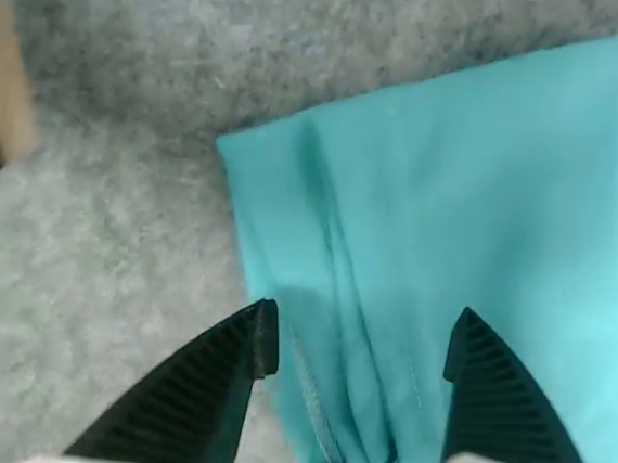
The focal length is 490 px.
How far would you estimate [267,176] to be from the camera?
0.125 m

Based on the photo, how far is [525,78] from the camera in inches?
4.55

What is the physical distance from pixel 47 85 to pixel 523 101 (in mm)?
112

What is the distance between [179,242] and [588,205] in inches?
4.25

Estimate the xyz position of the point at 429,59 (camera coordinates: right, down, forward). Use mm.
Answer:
(28, -40, 113)

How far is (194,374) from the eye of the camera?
99mm

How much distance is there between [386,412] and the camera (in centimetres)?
15.5

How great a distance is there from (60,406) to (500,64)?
0.532 feet

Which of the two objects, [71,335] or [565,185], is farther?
[71,335]

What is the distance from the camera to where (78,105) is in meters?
0.116

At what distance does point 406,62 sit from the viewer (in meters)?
0.113

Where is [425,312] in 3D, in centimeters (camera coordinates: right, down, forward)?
(3.3, 2.3, 13.7)

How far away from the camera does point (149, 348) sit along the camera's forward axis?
5.85 inches

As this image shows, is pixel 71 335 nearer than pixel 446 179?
No

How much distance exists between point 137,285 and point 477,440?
0.098 metres

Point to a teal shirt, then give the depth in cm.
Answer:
[475,192], 12.3 cm

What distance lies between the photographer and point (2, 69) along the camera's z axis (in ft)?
0.378

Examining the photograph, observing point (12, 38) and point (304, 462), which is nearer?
point (12, 38)
